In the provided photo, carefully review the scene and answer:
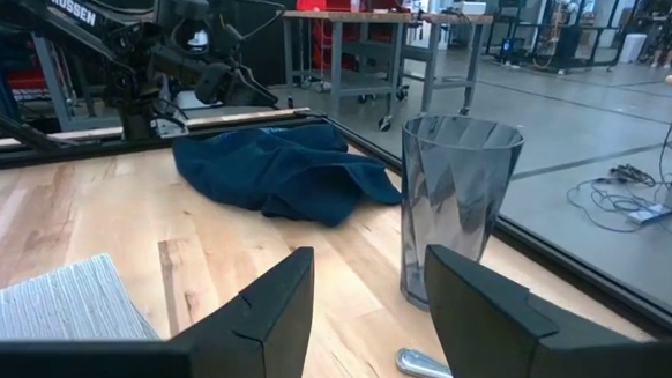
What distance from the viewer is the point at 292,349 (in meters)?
0.07

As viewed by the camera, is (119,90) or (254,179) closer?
(254,179)

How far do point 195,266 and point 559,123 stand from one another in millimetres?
4295

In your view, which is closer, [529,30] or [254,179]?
[254,179]

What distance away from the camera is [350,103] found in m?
4.17

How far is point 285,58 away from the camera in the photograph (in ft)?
13.07

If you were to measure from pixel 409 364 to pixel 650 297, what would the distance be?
0.24 m

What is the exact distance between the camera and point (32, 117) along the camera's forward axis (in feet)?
8.75

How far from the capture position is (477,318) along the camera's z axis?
0.07 m

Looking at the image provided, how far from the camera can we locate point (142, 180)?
567 millimetres

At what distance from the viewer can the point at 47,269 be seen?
372mm

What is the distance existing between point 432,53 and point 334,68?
897 mm

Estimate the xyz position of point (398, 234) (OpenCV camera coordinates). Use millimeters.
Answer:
(75, 55, 451)

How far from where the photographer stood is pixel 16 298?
0.29 m

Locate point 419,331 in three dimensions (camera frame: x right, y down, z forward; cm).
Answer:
(7.1, 12.1, 31.5)

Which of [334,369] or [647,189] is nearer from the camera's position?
[334,369]

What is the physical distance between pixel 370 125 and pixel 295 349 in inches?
137.47

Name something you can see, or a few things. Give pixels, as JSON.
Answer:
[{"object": "glass", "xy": [457, 206]}]
